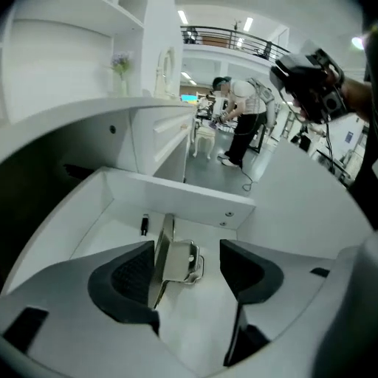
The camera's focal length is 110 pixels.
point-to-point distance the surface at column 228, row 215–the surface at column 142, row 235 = 15.9 centimetres
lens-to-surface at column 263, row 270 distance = 4.3 centimetres
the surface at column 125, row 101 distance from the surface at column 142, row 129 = 6.3 centimetres
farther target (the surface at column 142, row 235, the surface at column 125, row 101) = the surface at column 142, row 235
